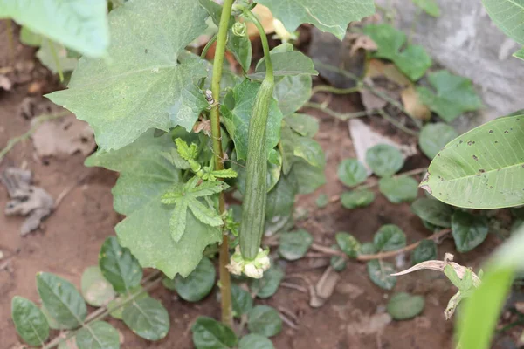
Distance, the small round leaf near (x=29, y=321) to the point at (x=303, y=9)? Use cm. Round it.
45
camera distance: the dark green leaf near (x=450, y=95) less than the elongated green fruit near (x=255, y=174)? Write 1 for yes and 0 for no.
0
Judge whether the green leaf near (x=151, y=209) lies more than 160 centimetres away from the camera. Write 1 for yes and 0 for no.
0
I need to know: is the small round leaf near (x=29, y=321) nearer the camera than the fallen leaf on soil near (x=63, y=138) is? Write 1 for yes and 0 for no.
1
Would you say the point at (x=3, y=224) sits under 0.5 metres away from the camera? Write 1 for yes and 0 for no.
0
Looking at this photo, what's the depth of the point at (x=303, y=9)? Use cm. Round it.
70
